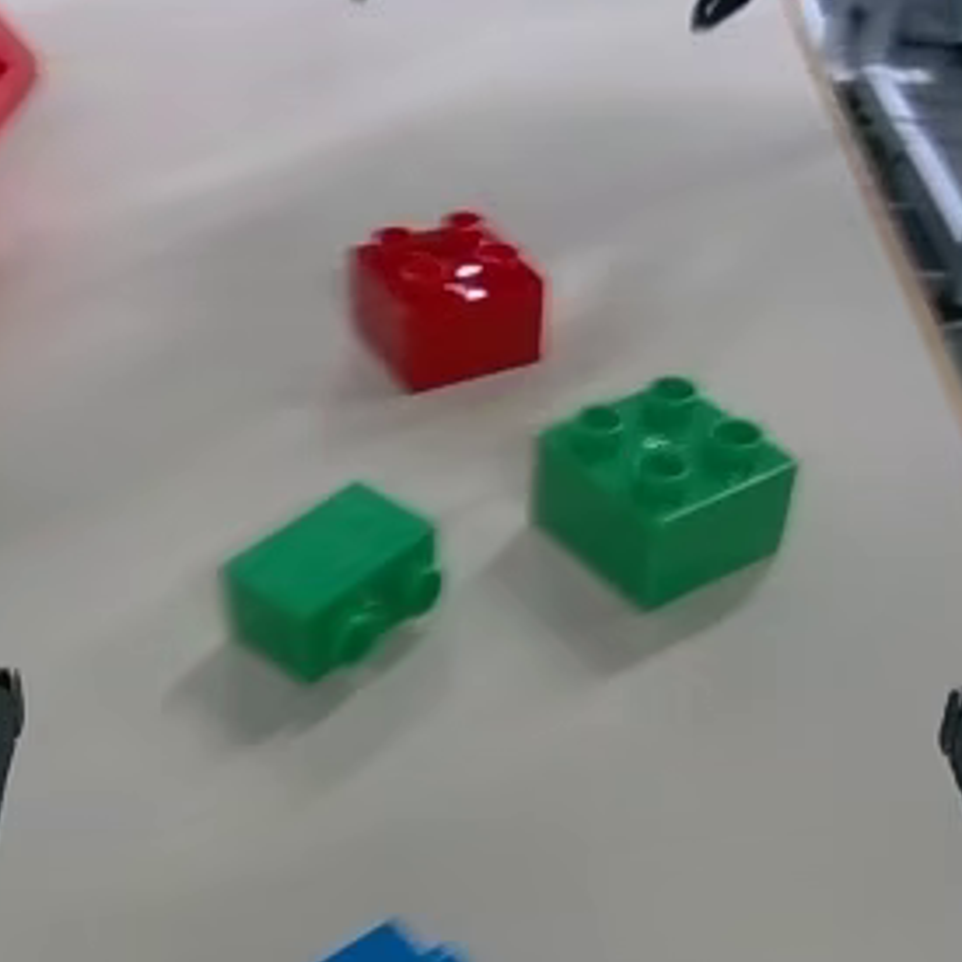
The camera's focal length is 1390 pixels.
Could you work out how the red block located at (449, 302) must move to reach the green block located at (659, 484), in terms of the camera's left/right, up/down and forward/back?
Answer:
3.1 centimeters to the right, 4.2 centimeters down and 5.4 centimeters back
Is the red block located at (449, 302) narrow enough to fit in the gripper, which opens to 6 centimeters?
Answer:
yes
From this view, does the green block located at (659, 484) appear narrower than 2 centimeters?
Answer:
no
